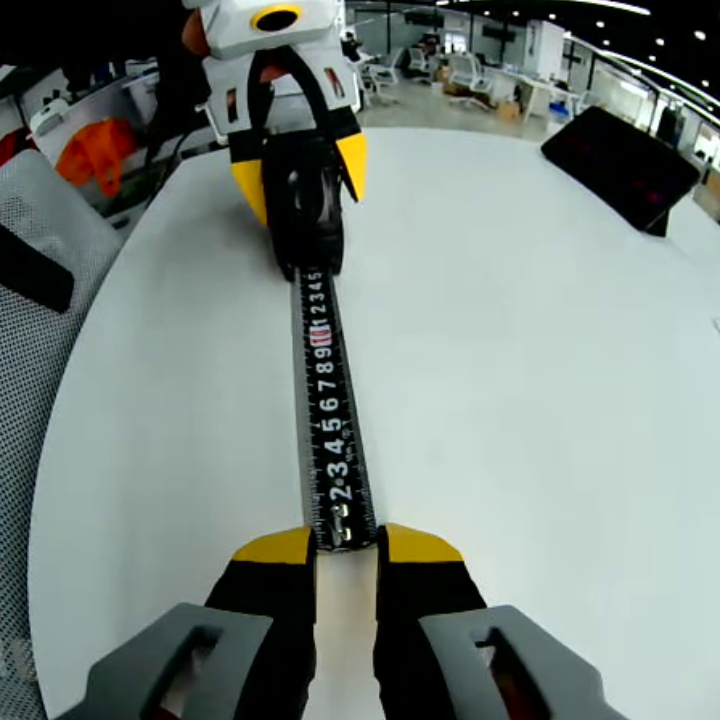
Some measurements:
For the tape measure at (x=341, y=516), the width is 2.7 cm.
